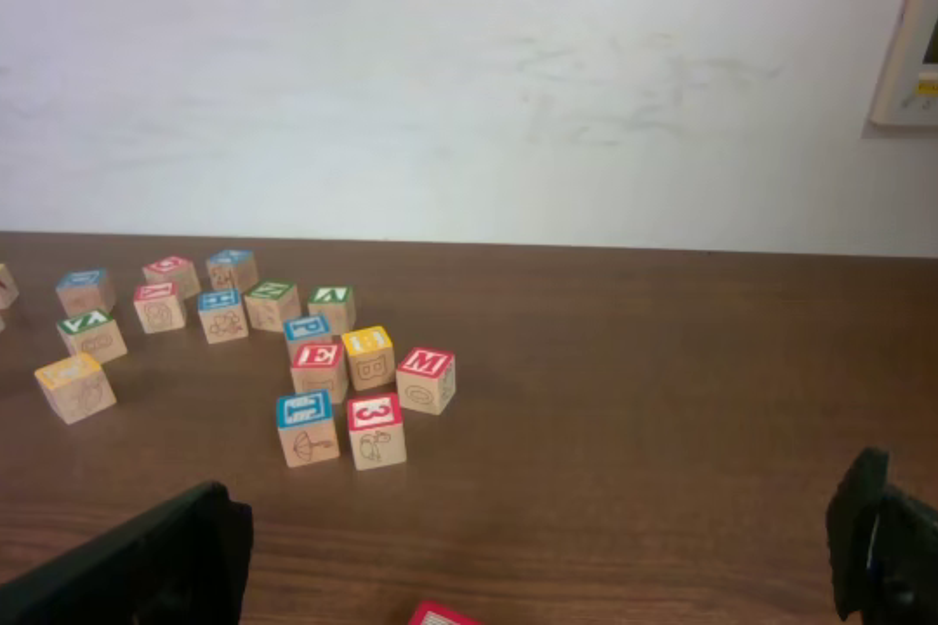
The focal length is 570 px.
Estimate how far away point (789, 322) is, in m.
0.498
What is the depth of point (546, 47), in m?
0.537
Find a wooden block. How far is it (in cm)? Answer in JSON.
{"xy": [73, 382], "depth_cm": 36.2}
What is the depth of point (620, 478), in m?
0.332
